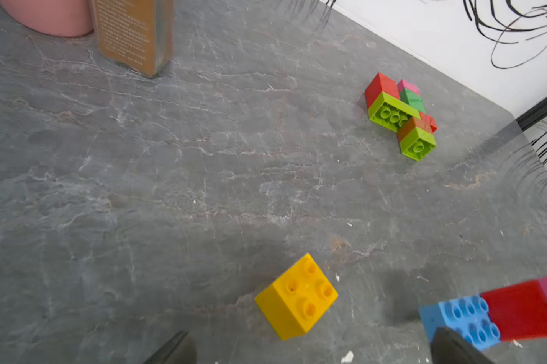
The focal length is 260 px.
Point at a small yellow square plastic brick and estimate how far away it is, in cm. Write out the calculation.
Location: (296, 296)
Edges: (279, 277), (317, 322)
Size in pixels = √((317 - 279)² + (322 - 277)²) = 59 px
True size ≈ 3.2 cm
Distance from the camera = focal length × true size / size in pixels = 260 × 3.2 / 59 = 14.1 cm
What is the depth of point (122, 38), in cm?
18.9
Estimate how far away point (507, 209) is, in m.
0.425
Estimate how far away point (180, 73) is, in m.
0.235
